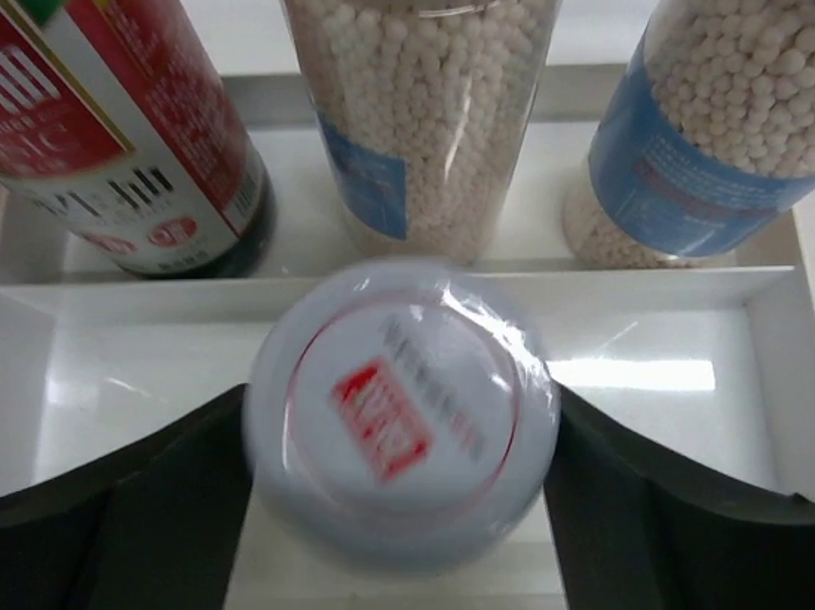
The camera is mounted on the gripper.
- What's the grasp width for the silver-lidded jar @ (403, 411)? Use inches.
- 2.3 inches.
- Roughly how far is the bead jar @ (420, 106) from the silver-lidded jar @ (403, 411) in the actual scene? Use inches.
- 2.5 inches.
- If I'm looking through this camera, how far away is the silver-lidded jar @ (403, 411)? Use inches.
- 4.2 inches.
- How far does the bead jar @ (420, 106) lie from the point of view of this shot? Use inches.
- 4.8 inches.
